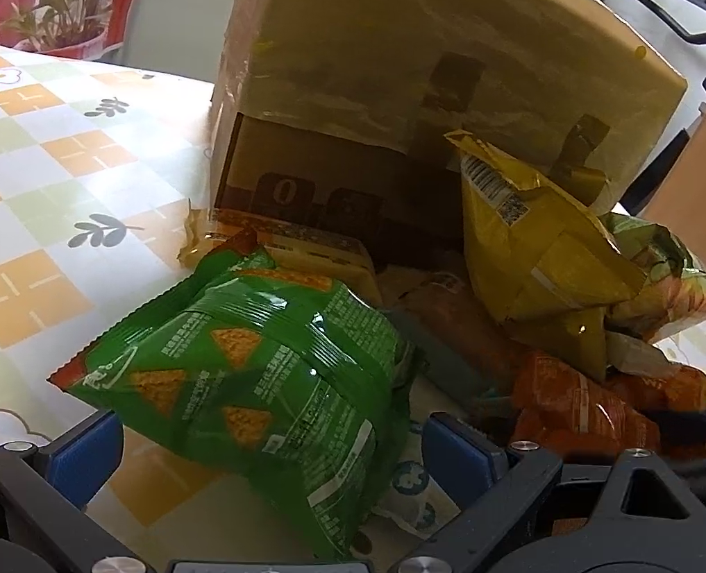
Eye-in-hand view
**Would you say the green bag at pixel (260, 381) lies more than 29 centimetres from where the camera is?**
no

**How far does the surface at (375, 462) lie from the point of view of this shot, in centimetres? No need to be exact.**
Looks like 17 centimetres.

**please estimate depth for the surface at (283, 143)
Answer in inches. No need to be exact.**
About 10 inches from the camera.

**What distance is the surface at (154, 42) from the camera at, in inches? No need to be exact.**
55 inches from the camera.

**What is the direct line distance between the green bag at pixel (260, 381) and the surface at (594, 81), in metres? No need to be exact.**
That's roughly 0.25 metres.

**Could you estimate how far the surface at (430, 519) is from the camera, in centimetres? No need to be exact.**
I'd say 19 centimetres.

